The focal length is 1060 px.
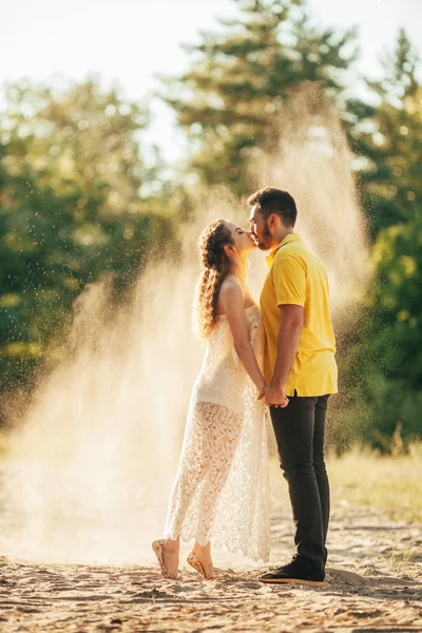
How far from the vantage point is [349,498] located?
11.7m

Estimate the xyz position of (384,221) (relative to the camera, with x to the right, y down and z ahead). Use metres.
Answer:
(4.50, -2.48, 27.61)

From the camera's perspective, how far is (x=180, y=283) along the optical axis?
657 inches

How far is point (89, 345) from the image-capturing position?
68.4 feet

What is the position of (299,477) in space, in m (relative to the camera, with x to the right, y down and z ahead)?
(0.47, 0.85, 5.62)

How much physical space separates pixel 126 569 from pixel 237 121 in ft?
82.7

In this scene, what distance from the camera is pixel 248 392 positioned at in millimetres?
5879

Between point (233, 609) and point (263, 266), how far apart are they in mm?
7370

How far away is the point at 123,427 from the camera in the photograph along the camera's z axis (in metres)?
17.8

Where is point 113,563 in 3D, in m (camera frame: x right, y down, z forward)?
(-0.62, 1.56, 6.71)

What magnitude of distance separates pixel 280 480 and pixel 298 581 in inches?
309

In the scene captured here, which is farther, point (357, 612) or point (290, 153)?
point (290, 153)

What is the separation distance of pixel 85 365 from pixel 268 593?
14373 mm

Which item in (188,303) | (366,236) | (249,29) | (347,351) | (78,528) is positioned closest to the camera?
(78,528)

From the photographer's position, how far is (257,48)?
100.0 feet

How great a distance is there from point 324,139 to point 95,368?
11.9 m

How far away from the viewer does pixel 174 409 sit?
57.7 feet

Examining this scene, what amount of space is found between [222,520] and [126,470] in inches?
397

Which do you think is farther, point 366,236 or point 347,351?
point 366,236

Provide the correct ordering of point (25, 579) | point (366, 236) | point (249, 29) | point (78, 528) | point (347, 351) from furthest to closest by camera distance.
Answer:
point (249, 29), point (366, 236), point (347, 351), point (78, 528), point (25, 579)

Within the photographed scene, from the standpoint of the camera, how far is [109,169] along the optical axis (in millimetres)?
43000

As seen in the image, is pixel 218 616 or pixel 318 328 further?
pixel 318 328

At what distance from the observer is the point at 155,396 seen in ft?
54.9
